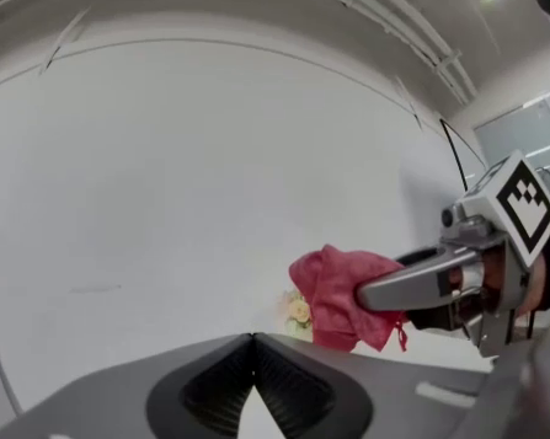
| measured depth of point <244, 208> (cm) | 55.9 |
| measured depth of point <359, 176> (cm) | 81.0 |
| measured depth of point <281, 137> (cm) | 68.9 |
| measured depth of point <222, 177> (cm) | 55.6 |
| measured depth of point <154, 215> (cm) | 44.9 |
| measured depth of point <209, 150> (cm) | 56.4 |
